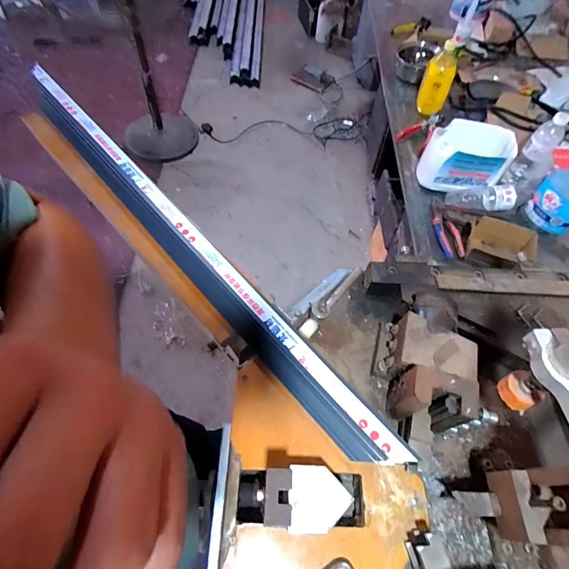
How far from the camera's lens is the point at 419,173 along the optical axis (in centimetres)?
104.2

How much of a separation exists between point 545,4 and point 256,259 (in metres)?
1.765

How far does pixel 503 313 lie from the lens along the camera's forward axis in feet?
2.016

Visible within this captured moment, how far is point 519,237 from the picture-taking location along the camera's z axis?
34.33 inches

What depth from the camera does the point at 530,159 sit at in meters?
0.957

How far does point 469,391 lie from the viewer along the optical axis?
45.9 cm

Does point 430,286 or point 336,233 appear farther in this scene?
point 336,233

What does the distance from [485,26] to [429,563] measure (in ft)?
6.365

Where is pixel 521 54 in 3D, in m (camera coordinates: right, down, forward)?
(0.982, -0.954, 1.483)

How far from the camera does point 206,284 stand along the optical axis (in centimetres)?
65.1

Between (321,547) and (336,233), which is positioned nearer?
(321,547)

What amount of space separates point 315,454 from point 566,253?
0.857 meters

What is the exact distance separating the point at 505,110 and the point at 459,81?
291 mm

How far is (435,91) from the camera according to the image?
3.789 ft

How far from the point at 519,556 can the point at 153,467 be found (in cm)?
56.9

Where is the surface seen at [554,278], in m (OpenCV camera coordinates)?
(0.496, -0.012, 0.657)

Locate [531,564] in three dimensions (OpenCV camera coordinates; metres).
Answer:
(0.328, 0.371, 0.475)

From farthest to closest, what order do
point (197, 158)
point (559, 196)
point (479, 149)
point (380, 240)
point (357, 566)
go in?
point (197, 158)
point (380, 240)
point (479, 149)
point (559, 196)
point (357, 566)

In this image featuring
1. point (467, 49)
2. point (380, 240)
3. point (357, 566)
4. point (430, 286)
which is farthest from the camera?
point (380, 240)

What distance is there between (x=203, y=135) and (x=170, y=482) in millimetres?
2748

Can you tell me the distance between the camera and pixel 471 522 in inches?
19.58

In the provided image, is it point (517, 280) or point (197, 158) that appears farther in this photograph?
point (197, 158)

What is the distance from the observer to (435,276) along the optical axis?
0.632 metres
